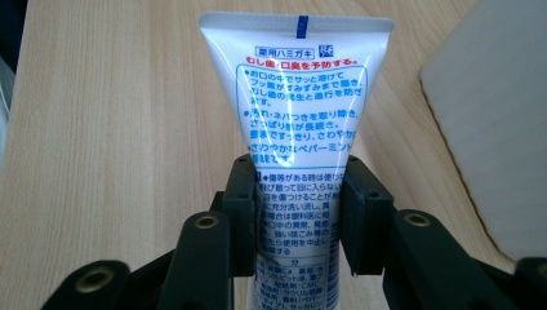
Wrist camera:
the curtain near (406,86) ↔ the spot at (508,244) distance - not in this picture
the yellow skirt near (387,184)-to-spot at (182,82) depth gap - yellow skirt not found
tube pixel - (297,122)
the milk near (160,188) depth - no milk in view
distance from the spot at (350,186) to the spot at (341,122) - 1.9 centimetres
